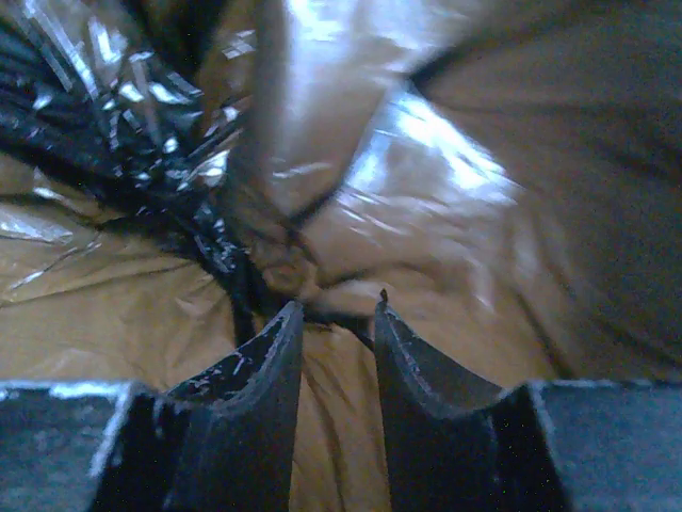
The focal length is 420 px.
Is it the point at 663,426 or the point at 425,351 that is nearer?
the point at 663,426

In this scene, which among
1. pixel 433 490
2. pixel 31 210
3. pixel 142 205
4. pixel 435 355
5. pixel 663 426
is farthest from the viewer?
pixel 142 205

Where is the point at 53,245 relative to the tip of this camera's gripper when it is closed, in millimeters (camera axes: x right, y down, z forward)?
(-113, -25, 13)

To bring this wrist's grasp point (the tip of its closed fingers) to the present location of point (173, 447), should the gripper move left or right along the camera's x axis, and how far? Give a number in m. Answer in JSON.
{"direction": "left", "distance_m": 0.016}

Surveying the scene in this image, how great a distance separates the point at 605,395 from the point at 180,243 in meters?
0.217

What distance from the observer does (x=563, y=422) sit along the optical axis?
0.032m

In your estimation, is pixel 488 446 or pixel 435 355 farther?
pixel 435 355

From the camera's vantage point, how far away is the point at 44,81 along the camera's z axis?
0.536ft

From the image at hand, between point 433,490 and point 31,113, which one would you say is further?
point 31,113

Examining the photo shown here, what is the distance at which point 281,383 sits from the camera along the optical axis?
0.093 m

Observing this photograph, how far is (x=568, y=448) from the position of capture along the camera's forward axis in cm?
3.1

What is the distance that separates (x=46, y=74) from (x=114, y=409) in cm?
18.6

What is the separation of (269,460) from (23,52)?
7.08 inches

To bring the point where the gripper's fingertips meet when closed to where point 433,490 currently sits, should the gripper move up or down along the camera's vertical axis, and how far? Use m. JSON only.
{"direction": "down", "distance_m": 0.017}

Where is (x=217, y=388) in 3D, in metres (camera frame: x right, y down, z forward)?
(-0.023, 0.023, 0.075)

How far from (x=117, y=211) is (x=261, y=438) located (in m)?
0.168

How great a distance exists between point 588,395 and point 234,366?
0.071 m

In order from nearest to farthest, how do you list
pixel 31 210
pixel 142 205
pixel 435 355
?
pixel 435 355, pixel 31 210, pixel 142 205

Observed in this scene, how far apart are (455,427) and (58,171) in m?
0.194

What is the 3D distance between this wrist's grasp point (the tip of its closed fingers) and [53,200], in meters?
0.128

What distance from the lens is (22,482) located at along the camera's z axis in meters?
0.030

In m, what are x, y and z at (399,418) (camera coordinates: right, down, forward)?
(0.011, 0.033, 0.088)

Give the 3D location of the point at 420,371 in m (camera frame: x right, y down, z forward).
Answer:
(0.015, 0.023, 0.085)

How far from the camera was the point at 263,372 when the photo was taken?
84 mm

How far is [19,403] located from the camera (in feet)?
0.109

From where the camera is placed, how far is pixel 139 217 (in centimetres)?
20.5

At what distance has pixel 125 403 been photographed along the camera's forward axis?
34mm
